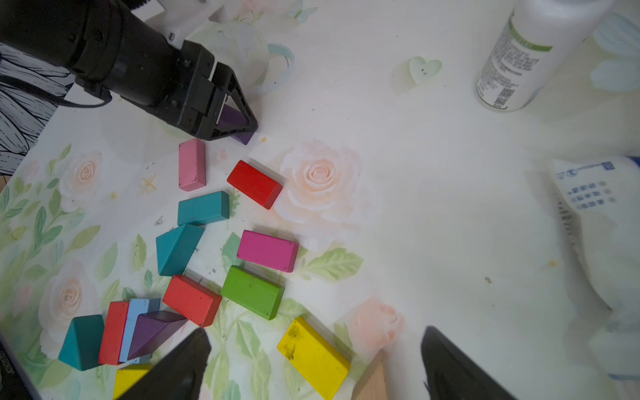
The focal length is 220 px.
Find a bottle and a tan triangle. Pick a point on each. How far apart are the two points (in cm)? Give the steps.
Bottle: at (519, 62), depth ≈ 16.8 cm
Tan triangle: at (372, 384), depth ≈ 16.4 cm
Difference in the image plane ≈ 24.9 cm
Depth difference = 16.8 - 16.4 = 0.4 cm
Straight-line distance = sqrt(difference in the image plane^2 + depth difference^2) = sqrt(24.9^2 + 0.4^2) = 24.9 cm
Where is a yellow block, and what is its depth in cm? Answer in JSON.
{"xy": [130, 375], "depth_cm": 23.4}
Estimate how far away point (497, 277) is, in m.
0.18
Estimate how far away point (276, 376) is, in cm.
20.9
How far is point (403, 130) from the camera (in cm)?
23.3
